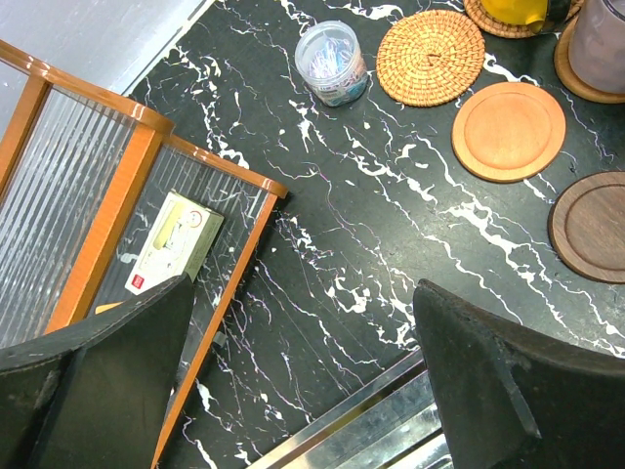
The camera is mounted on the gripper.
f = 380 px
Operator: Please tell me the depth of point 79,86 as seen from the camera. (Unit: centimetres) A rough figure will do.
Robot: About 27 centimetres.
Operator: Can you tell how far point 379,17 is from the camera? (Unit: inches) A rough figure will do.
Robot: About 15 inches.
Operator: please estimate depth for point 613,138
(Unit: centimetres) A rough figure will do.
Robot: About 31 centimetres.
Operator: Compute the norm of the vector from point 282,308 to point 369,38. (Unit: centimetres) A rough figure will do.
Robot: About 29 centimetres.
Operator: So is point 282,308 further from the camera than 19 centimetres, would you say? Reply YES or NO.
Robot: YES.
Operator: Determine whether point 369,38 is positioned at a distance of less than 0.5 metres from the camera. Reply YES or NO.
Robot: YES.
